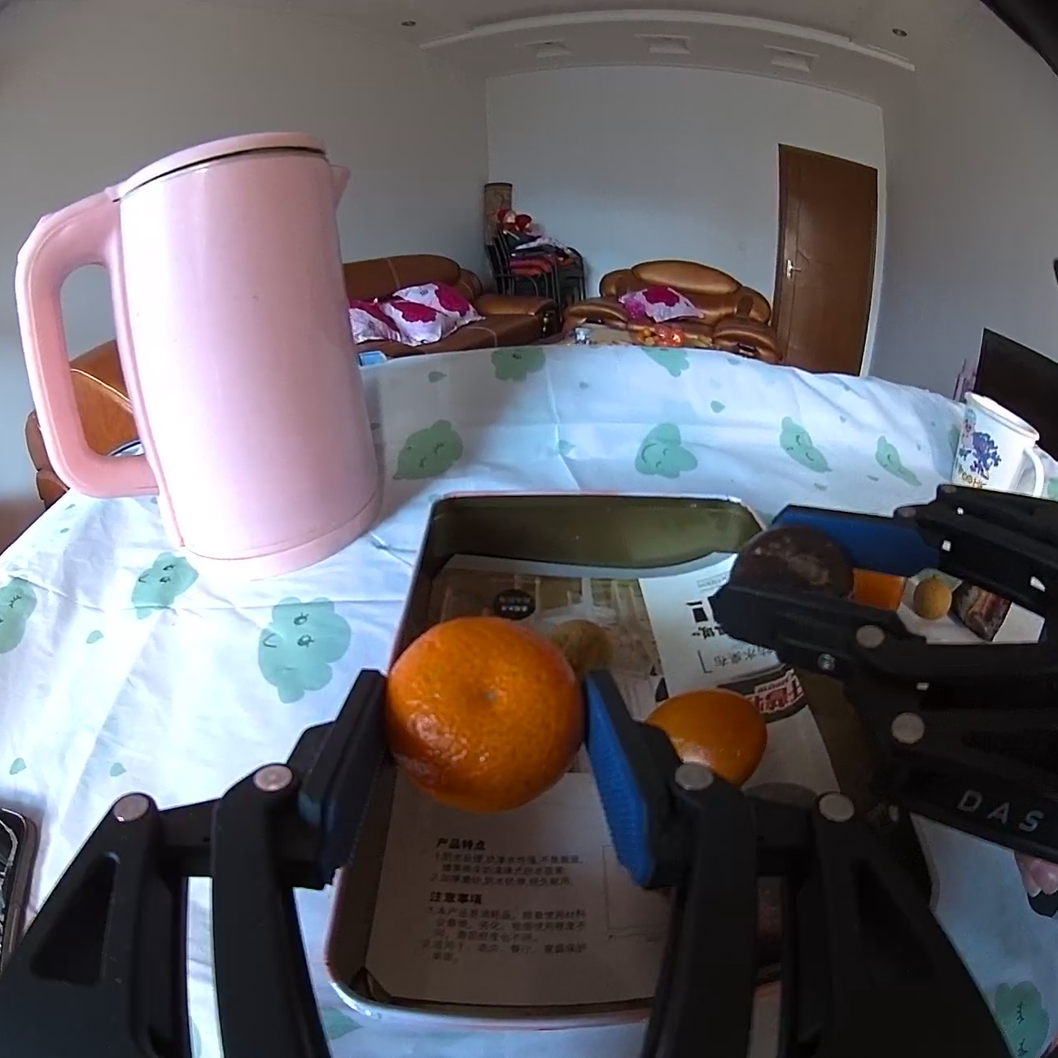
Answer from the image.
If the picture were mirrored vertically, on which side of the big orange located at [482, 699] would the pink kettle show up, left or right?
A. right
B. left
B. left
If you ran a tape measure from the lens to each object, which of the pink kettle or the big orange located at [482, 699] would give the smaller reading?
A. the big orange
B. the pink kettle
A. the big orange
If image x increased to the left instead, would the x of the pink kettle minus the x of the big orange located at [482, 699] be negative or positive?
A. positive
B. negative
A. positive
